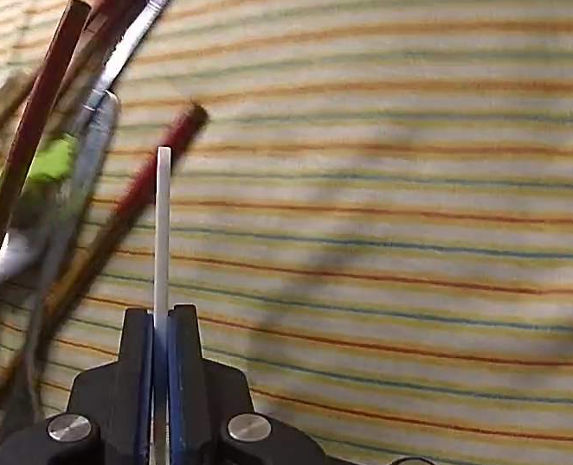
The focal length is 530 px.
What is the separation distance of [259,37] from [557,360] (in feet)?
0.440

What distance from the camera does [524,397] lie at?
0.122 metres

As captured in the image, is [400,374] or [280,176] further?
[280,176]

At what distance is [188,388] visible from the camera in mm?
92

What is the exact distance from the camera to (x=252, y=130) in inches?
6.58

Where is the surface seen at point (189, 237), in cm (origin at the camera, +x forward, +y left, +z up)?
(17.1, 3.1, -0.2)

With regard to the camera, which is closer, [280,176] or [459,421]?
[459,421]

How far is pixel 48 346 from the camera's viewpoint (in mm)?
189

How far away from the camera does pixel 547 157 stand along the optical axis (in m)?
0.129

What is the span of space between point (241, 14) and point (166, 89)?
39mm

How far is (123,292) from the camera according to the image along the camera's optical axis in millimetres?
179

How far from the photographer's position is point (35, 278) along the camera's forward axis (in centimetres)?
19.6

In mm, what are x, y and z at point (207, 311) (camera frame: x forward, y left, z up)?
(163, 24, -25)

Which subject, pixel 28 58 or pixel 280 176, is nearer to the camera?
pixel 280 176

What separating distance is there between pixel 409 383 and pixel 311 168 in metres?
0.067

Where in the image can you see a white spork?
[162, 241]

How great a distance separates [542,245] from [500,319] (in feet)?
0.069

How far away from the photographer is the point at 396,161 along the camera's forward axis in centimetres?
14.7
